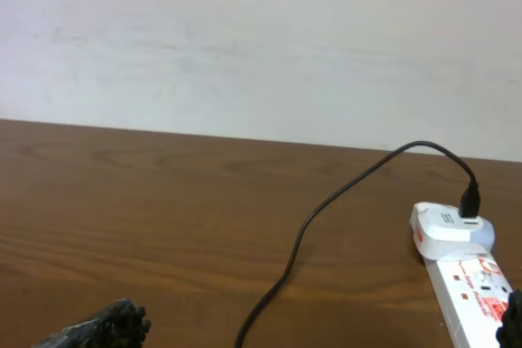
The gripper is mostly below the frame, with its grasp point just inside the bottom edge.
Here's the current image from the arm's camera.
The side of the gripper that the white adapter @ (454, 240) is on is the right.
Seen from the camera, the white adapter lies at a depth of 324mm.
